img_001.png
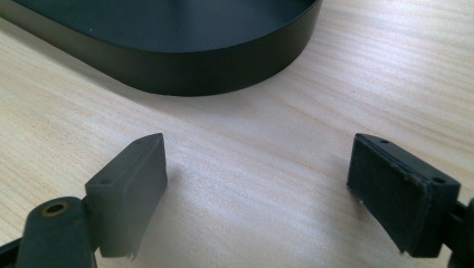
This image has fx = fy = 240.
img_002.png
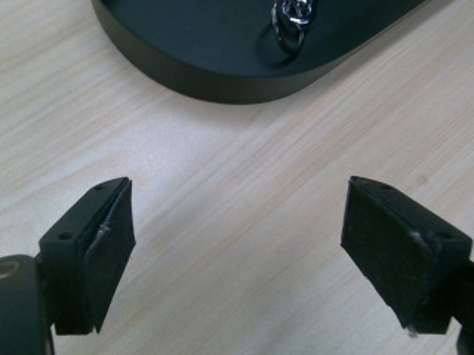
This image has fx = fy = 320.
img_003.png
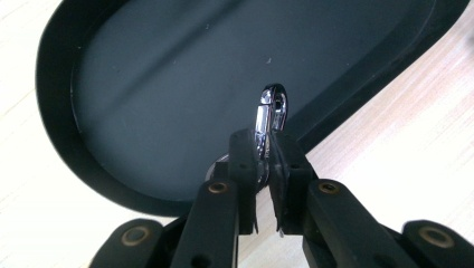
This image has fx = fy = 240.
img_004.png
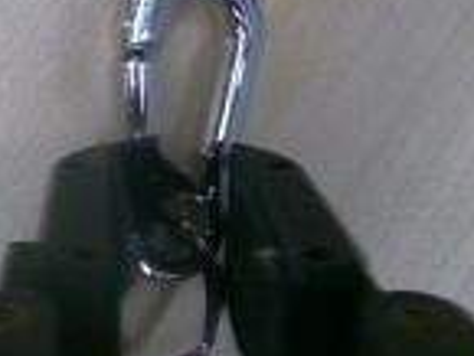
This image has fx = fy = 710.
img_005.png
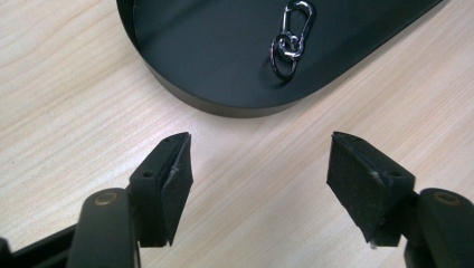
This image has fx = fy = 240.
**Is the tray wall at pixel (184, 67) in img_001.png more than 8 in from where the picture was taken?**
nope

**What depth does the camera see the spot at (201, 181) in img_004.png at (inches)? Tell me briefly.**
Looks like 3.8 in.

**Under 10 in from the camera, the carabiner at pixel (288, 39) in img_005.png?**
yep

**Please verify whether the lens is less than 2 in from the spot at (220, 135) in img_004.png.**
nope

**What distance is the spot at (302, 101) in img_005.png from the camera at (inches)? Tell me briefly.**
6.8 in or so.

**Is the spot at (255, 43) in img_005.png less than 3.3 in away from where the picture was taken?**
nope

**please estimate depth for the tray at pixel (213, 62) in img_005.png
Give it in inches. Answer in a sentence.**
I'd say 6.7 in.

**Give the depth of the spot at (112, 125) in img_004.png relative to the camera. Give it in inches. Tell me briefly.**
4.1 in, roughly.

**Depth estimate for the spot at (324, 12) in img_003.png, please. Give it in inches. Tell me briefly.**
Roughly 6.8 in.

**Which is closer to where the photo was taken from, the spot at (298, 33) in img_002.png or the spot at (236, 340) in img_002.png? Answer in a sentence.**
The spot at (236, 340) in img_002.png is nearer the lens.

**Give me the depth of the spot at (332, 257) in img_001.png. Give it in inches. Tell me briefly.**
Somewhere near 3.4 in.

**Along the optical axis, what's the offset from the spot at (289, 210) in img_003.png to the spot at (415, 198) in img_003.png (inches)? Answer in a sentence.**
It's 4.0 in deeper.

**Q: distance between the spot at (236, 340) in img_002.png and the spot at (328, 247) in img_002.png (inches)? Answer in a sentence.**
My estimate is 2.5 in.

